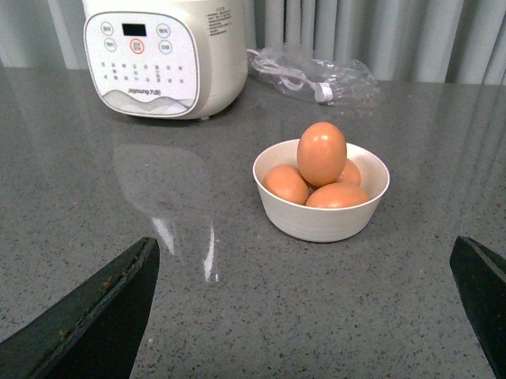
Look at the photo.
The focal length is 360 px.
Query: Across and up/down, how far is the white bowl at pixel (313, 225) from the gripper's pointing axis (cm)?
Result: It's 2.6 centimetres right and 11.1 centimetres down in the gripper's frame.
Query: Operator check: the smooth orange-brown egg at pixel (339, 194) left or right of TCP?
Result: Right, no doubt.
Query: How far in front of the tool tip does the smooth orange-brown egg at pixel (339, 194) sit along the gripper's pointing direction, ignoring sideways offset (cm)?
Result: It's 16.4 centimetres.
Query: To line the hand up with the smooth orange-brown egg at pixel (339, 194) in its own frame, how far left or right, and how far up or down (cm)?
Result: You'd move 4.8 centimetres right and 9.5 centimetres down.
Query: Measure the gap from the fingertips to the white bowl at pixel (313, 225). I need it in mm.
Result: It measures 185 millimetres.
